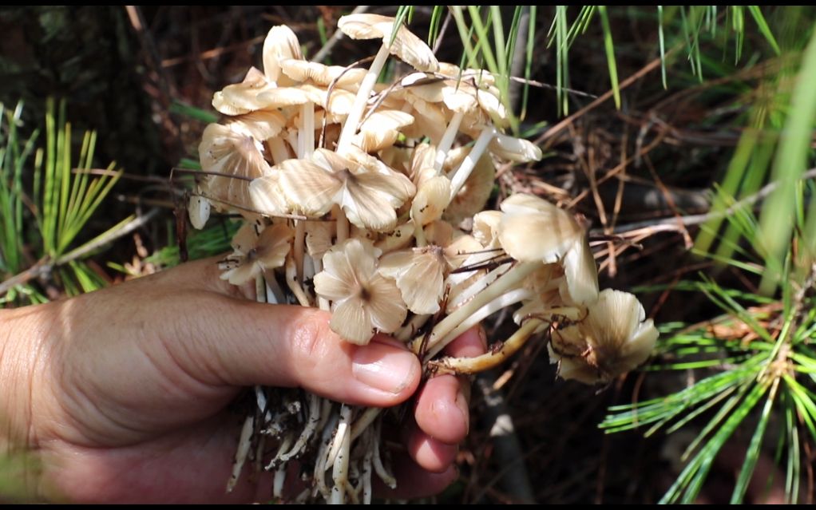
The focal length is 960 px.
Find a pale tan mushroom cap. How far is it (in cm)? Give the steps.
Location: (344, 189)
Endpoints: (281, 175), (405, 201)
Apparent size = sqrt((405 - 281)**2 + (201 - 175)**2) = 127 px
Physical size ~ 3.6 cm
Distance = focal length * physical size / apparent size = 960 * 3.6 / 127 = 27.2 cm
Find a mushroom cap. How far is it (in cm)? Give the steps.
Location: (605, 339)
Endpoints: (559, 370), (644, 314)
Apparent size = sqrt((644 - 559)**2 + (370 - 314)**2) = 102 px
Physical size ~ 3.1 cm
Distance = focal length * physical size / apparent size = 960 * 3.1 / 102 = 29.2 cm
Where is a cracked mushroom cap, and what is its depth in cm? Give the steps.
Location: (550, 243)
Endpoints: (505, 199), (597, 289)
Apparent size = sqrt((597 - 505)**2 + (289 - 199)**2) = 129 px
Physical size ~ 3.5 cm
Distance = focal length * physical size / apparent size = 960 * 3.5 / 129 = 26.0 cm
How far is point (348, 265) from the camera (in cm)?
27.8
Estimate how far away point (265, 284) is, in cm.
31.6
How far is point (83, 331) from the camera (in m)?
0.312
